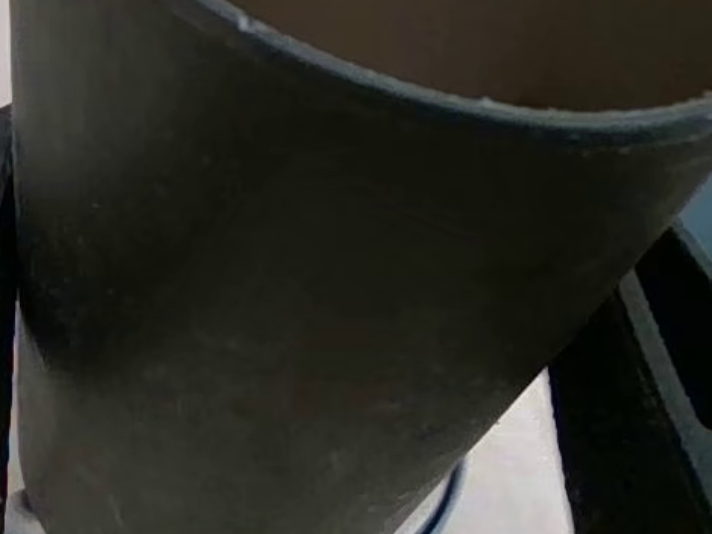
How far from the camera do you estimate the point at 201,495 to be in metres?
0.12

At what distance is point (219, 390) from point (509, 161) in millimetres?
43

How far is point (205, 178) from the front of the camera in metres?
0.08

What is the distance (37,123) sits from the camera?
0.294 feet

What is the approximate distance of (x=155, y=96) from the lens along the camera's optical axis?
2.89 inches

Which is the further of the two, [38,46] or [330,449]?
[330,449]

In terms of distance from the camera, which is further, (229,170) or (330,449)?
(330,449)

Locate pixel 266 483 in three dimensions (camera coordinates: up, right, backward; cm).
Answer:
(-2.4, -1.1, -11.5)

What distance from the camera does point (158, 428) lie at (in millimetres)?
110

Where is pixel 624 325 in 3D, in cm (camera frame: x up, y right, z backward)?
(-0.6, 2.6, -10.8)

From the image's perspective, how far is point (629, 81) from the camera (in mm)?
122

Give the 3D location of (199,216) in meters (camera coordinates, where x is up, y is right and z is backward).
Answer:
(0.004, -0.013, -0.081)

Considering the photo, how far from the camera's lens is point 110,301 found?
0.320 feet

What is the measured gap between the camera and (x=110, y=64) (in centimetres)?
7.5

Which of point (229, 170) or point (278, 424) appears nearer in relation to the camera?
point (229, 170)

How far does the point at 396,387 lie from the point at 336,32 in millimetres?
69

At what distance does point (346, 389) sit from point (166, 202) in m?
0.03

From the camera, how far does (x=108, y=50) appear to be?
0.07 metres

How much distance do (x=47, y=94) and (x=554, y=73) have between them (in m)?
0.07

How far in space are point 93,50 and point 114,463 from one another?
0.06 metres

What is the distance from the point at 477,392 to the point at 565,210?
1.25 inches
